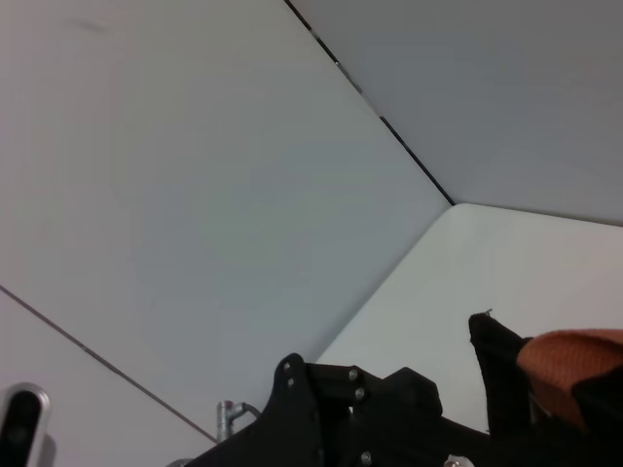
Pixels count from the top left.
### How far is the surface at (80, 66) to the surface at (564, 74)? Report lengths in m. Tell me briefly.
~0.418 m

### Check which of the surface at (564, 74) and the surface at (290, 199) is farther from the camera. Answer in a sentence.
The surface at (290, 199) is the more distant one.

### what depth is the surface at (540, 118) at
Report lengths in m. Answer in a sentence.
I'd estimate 0.476 m.

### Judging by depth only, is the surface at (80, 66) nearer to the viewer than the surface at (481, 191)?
Yes

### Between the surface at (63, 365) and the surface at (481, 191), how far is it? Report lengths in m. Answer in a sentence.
I get 0.477 m.

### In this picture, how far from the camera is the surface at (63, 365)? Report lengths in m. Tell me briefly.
0.595 m.

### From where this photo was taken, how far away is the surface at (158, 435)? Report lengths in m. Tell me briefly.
Around 0.650 m.

